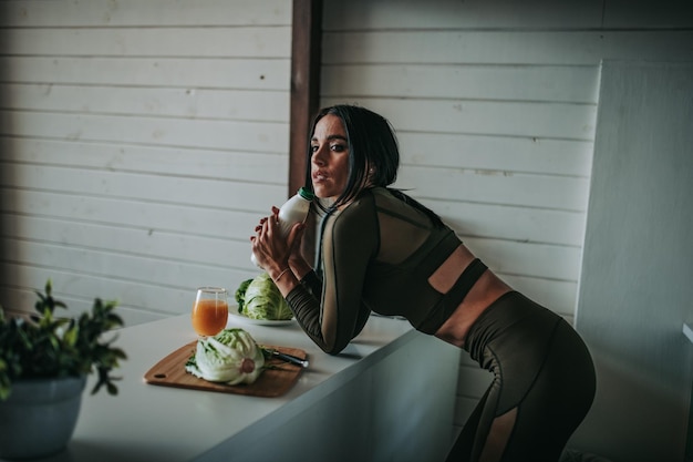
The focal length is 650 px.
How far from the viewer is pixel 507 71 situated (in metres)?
2.44

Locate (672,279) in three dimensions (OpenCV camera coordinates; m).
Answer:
(1.13, 0.17, 2.26)

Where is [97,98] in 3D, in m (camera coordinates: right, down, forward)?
(-1.23, -0.66, 3.23)

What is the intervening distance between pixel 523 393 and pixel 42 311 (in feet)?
3.32

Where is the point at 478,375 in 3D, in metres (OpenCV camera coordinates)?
(0.52, 0.57, 2.58)

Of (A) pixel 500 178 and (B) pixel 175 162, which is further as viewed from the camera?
(B) pixel 175 162

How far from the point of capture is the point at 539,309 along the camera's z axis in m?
1.57

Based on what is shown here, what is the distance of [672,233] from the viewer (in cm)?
225

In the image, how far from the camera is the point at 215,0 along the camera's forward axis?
2.92 meters

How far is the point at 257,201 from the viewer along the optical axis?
2920 millimetres

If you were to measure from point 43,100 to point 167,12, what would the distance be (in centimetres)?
87

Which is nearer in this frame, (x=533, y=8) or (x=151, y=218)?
(x=533, y=8)

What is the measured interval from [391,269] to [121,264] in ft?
6.88

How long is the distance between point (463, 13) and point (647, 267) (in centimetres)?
114

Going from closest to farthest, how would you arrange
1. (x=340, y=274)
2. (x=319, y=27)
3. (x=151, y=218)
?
1. (x=340, y=274)
2. (x=319, y=27)
3. (x=151, y=218)

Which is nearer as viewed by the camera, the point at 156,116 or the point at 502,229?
the point at 502,229

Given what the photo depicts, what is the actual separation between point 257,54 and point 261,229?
131 centimetres

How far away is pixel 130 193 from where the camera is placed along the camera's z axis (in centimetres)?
321

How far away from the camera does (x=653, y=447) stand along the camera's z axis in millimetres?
2326

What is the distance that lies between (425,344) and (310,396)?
35.9 inches

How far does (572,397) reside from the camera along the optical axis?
1.48 meters

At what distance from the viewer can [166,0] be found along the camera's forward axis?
303cm

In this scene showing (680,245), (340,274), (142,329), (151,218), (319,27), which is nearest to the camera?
(340,274)
